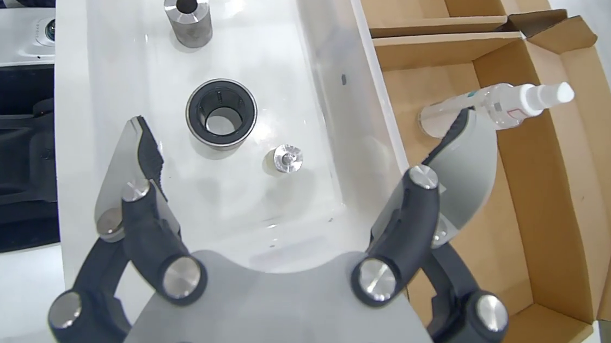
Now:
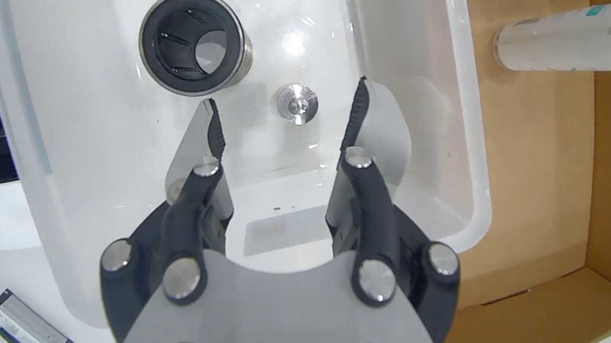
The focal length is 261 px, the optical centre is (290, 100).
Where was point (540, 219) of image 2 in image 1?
[482, 257]
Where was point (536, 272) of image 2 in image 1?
hidden
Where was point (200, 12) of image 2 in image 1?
[226, 93]
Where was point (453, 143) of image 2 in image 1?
[392, 175]
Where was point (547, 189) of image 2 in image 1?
[481, 230]
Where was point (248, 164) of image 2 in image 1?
[241, 216]
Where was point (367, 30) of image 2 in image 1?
[331, 109]
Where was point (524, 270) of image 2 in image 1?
hidden
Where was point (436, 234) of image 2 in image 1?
hidden
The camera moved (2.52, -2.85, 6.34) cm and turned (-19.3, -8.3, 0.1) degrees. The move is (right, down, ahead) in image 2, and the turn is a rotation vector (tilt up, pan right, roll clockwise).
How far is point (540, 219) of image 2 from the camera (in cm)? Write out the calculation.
Same point in image 1: (482, 257)
Lens distortion: too large to triangulate
Depth by eye ≈ 22.4 cm
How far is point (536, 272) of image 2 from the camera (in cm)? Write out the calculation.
Same point in image 1: hidden, so can't triangulate
Depth by eye ≈ 23.0 cm
